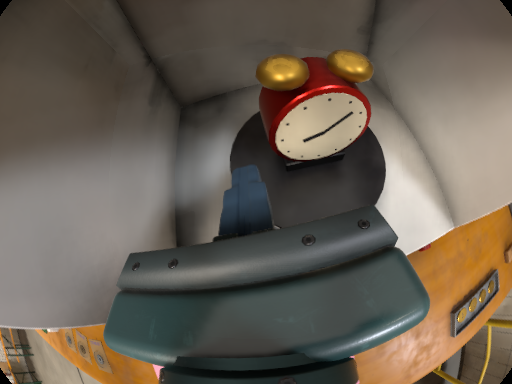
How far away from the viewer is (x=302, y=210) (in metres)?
0.16

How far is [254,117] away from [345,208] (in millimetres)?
145

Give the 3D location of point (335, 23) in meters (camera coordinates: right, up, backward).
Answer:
(0.106, 0.225, -0.161)

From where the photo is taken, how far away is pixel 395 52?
0.14 metres

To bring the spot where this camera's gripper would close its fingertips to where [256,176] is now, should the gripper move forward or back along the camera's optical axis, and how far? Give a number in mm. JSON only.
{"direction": "back", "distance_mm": 23}

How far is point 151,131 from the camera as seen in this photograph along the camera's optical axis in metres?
0.17

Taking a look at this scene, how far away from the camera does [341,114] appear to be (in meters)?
0.11

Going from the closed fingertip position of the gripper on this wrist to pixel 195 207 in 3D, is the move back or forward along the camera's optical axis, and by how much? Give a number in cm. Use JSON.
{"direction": "forward", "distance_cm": 3.9}

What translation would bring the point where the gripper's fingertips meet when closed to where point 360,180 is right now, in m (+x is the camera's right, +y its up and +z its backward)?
(0.108, -0.001, -0.010)

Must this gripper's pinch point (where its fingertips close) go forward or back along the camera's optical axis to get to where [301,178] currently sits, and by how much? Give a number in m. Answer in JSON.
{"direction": "forward", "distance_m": 0.021}

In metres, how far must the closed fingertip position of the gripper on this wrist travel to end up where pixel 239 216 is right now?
0.06

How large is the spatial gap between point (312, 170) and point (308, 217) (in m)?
0.05

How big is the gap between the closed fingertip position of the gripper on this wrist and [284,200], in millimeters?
42

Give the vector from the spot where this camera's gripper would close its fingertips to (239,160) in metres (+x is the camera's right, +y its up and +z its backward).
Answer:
(-0.010, 0.020, -0.040)

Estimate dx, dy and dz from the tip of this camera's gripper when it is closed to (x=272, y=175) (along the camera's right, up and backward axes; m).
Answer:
(0.023, 0.004, -0.027)

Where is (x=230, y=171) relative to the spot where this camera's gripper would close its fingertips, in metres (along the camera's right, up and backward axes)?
(-0.019, 0.009, -0.038)

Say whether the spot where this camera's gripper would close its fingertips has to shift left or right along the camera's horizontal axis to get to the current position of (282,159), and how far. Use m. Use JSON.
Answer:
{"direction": "right", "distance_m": 0.034}

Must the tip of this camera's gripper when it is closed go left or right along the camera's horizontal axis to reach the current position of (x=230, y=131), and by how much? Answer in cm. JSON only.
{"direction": "left", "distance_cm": 2.4}

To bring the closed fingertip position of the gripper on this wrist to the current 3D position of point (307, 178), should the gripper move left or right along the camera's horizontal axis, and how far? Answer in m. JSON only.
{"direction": "right", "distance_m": 0.056}

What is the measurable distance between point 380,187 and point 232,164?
0.500ft
